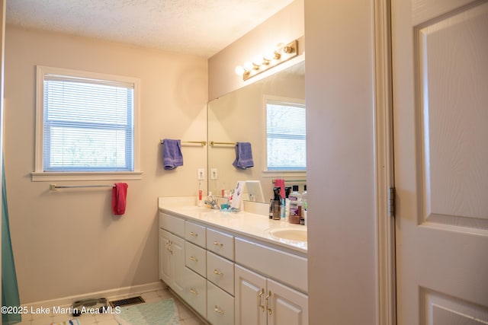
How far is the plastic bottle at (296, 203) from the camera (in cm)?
217.4
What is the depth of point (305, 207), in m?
2.148
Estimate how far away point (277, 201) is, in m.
2.352
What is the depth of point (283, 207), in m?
2.359
